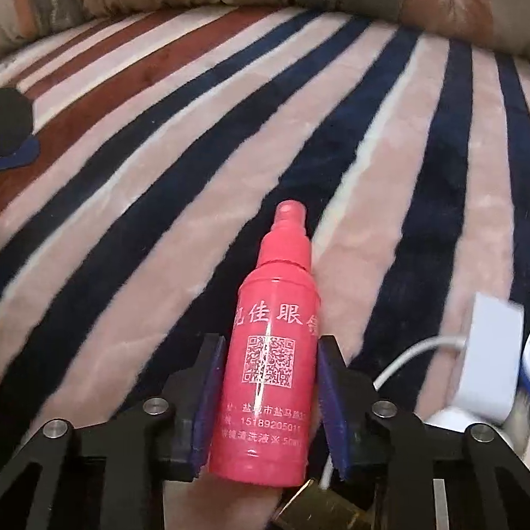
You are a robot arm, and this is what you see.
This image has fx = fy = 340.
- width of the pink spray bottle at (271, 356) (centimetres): 3
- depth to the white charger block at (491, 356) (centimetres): 11
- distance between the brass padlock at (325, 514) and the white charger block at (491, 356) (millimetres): 87
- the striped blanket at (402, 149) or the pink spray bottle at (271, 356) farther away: striped blanket
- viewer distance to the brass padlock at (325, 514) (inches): 3
